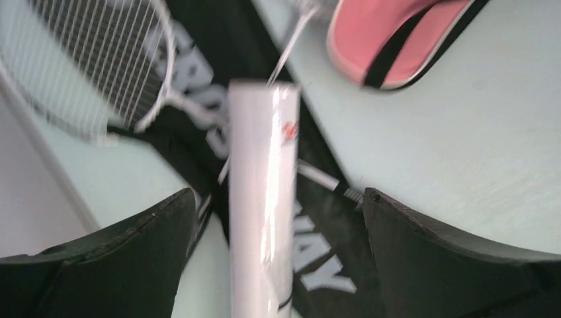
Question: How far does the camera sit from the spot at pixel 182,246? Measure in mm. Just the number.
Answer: 130

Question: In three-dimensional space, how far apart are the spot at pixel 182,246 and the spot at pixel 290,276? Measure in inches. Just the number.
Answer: 7.5

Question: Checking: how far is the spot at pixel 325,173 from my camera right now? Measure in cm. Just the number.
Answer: 31.4

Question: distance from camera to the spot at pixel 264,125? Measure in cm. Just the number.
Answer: 24.6

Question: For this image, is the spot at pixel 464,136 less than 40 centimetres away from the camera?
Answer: Yes.

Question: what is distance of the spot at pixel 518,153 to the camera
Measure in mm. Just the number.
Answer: 292

